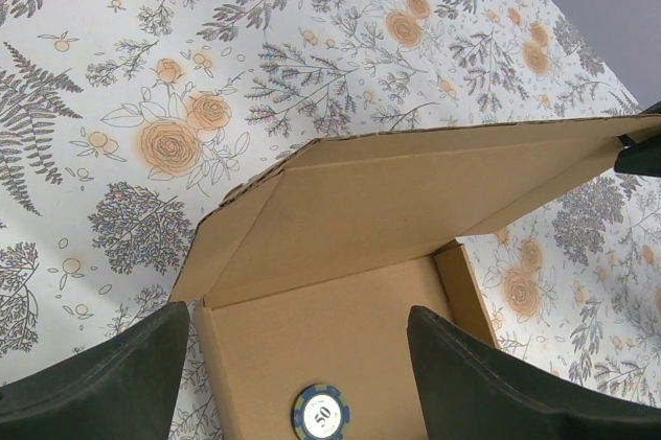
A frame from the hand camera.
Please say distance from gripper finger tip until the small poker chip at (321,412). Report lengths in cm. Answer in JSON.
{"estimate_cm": 16.3}
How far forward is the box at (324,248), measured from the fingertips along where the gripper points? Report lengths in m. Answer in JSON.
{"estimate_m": 0.073}
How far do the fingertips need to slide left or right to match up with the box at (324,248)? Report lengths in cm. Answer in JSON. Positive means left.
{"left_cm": -1.2}
